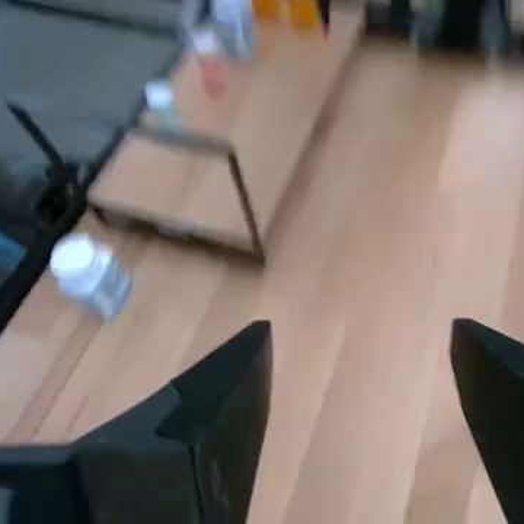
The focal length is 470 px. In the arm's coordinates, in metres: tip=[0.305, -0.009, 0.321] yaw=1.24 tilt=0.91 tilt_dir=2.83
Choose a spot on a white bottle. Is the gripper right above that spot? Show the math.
White bottle: at (90, 274)
Going straight down, the gripper lands at: (343, 486)
Error right in the image: about -0.226 m
Error up in the image: about 0.166 m
Image right, in the arm's axes = (cos(yaw), sin(yaw)) = (cos(1.24), sin(1.24)) = (0.325, 0.946)
Image up, in the arm's axes = (-sin(yaw), cos(yaw)) = (-0.946, 0.325)
Move = error right * image right + error up * image up = -0.226 * (0.325, 0.946) + 0.166 * (-0.946, 0.325) = (-0.230, -0.160) m
New position = tip + move = (0.305, -0.009) + (-0.230, -0.160) = (0.075, -0.169) m
Length of the move = sqrt((-0.230)^2 + (-0.160)^2) = 0.280 m
Lined up (within 0.02 m)? 0.280 >= 0.02, so no
